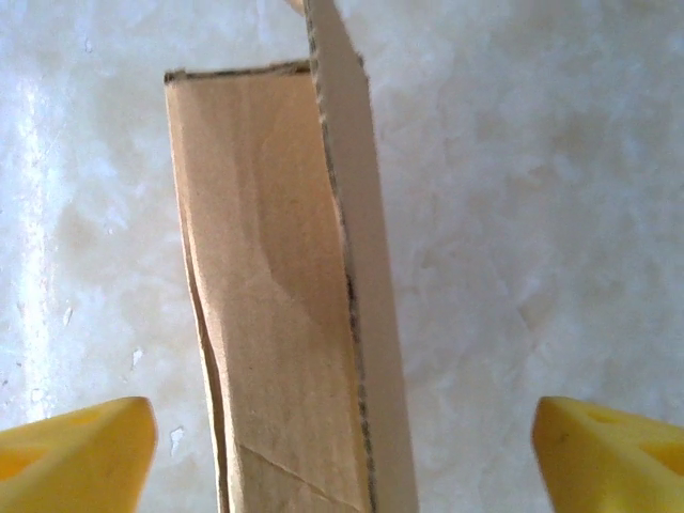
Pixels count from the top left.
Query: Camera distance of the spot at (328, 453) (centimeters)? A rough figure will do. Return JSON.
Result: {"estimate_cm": 10}
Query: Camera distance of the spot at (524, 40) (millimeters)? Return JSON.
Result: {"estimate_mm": 290}
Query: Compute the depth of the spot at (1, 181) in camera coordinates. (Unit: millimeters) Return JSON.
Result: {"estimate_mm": 228}
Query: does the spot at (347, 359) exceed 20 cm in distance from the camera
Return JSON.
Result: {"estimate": false}
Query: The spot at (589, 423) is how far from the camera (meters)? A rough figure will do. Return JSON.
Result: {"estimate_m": 0.08}
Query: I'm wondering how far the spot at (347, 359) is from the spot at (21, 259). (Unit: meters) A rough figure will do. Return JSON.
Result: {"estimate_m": 0.22}
